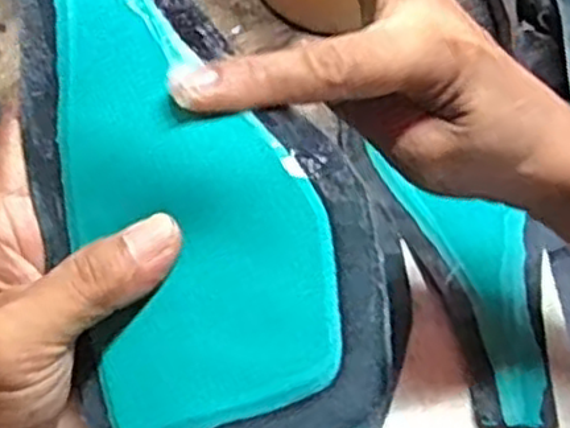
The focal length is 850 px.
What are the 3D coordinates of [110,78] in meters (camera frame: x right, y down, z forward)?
(-0.054, -0.042, 0.260)

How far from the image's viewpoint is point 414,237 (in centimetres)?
41.9

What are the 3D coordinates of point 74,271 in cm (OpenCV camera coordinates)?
(-6.1, 1.7, 24.4)

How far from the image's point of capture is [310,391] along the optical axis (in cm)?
22.4

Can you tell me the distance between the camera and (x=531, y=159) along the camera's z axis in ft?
0.965

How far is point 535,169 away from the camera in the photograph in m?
0.297

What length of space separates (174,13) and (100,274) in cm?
8.6

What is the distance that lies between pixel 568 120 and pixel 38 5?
18.4 centimetres

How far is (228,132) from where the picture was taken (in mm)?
255

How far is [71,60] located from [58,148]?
2.8cm

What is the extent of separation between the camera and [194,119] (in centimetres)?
25.7

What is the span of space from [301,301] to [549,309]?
0.214m

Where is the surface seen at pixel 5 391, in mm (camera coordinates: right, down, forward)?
(-78, 49, 235)

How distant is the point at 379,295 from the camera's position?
0.227m

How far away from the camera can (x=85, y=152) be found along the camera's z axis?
0.263 meters

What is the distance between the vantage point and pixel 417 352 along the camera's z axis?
0.390 m
